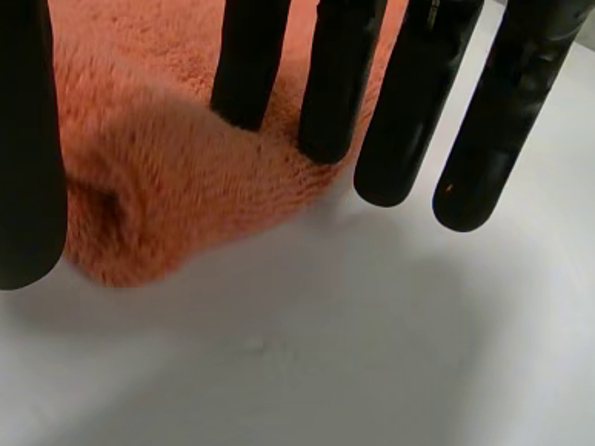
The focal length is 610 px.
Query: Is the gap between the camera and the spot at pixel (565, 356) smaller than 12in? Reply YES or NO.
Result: YES
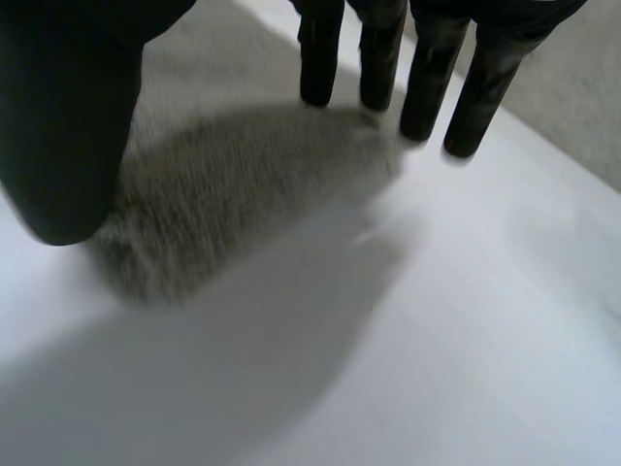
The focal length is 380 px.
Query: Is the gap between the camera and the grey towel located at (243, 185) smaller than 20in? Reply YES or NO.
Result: YES
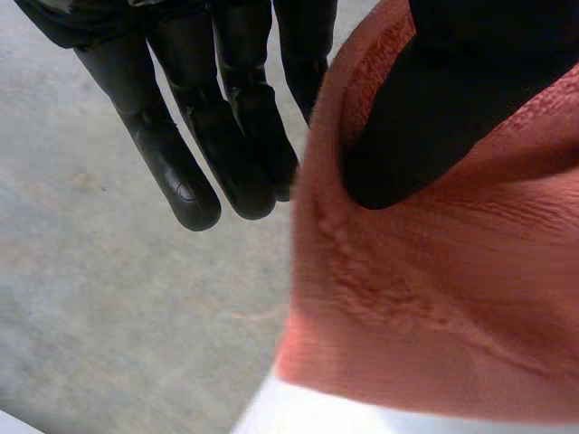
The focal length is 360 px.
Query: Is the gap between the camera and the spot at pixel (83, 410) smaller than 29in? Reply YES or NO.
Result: YES
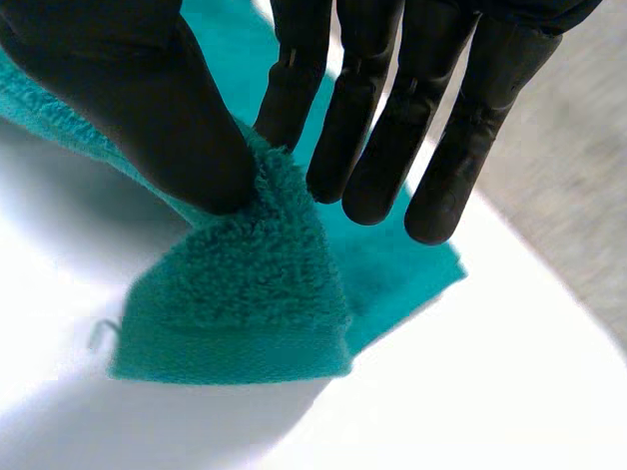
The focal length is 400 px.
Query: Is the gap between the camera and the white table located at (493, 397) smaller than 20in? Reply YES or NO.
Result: YES
